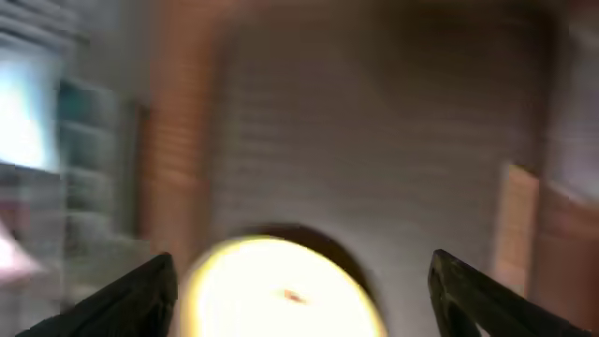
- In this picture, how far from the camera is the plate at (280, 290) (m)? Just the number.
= 0.30
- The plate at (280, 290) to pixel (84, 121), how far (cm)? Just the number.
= 25
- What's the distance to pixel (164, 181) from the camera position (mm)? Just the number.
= 345
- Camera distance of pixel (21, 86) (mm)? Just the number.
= 304
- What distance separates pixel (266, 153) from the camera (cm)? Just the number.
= 31
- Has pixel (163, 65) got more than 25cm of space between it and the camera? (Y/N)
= Y
